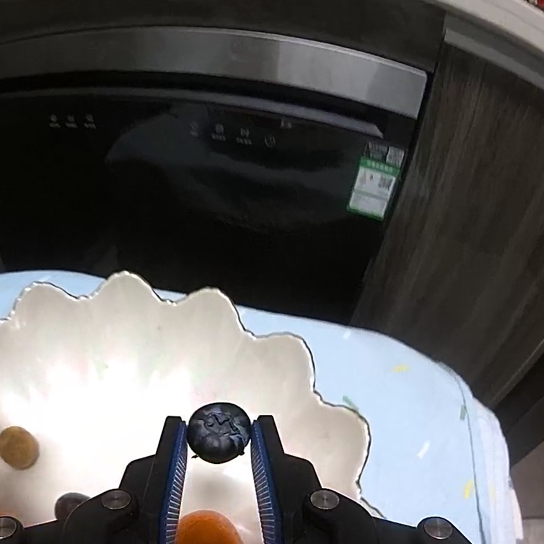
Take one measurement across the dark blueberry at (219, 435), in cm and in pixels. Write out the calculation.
True size: about 2.0 cm
Edges: (219, 402), (219, 464)
Size in pixels = 464 - 402 = 62 px
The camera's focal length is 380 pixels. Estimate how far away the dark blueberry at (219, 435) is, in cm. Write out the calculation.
Distance from the camera = focal length * true size / size in pixels = 380 * 2.0 / 62 = 12.3 cm
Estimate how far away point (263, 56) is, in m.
0.30
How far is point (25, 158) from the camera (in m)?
0.45
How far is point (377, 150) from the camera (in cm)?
34.0
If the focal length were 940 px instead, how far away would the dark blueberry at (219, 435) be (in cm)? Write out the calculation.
Distance from the camera = focal length * true size / size in pixels = 940 * 2.0 / 62 = 30.3 cm
